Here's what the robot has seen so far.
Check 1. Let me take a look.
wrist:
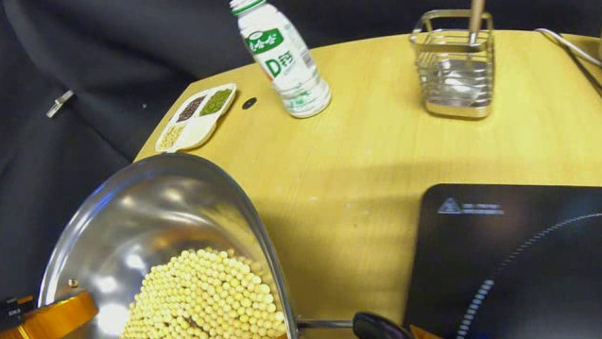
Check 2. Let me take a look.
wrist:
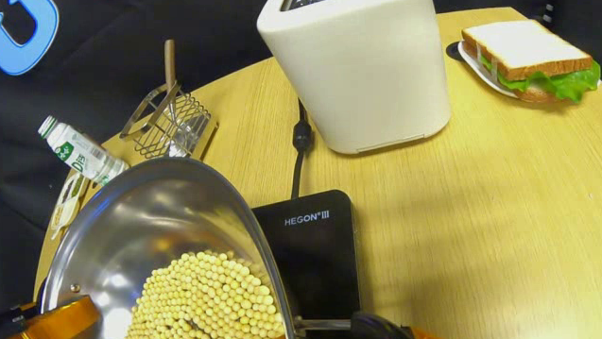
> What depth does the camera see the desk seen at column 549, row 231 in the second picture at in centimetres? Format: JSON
{"estimate_cm": 17}
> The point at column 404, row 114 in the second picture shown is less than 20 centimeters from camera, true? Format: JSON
{"estimate": false}
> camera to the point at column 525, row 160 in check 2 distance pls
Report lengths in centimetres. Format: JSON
{"estimate_cm": 22}
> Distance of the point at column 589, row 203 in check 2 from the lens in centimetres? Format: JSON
{"estimate_cm": 16}
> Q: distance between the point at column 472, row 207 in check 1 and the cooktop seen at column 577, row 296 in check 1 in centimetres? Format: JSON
{"estimate_cm": 10}
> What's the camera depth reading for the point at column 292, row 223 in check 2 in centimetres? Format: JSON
{"estimate_cm": 22}
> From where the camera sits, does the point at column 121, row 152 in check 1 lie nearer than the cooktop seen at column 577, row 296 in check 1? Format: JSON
{"estimate": false}
